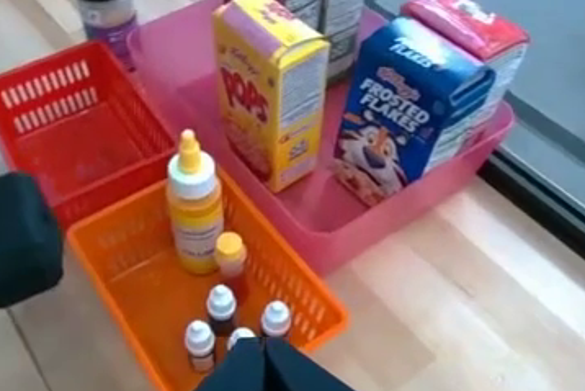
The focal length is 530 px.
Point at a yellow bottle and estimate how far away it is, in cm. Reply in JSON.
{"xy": [188, 195], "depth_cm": 31.0}
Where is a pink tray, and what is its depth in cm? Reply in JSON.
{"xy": [407, 208], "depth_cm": 36.5}
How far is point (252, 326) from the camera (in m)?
0.358
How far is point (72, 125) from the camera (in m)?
0.468
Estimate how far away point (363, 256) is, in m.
0.388
